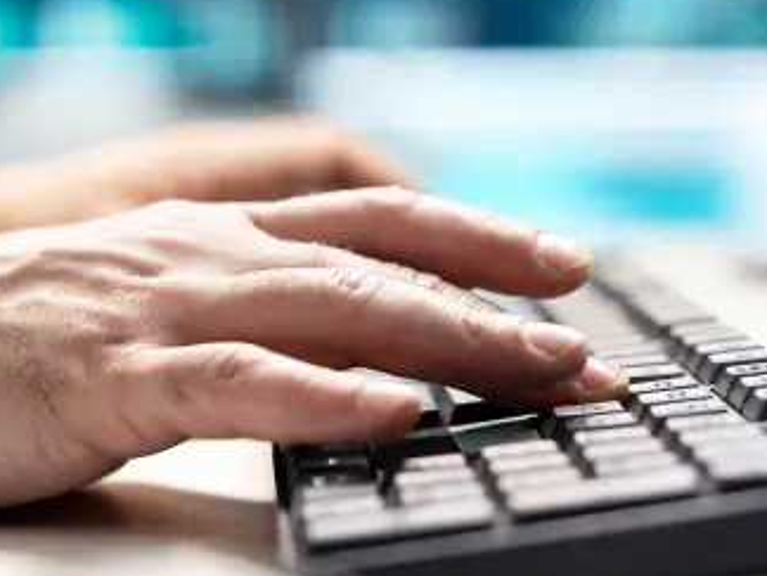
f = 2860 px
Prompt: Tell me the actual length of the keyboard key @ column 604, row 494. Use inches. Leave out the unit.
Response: 2.0

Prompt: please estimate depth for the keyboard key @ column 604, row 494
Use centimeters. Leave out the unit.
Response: 73.7

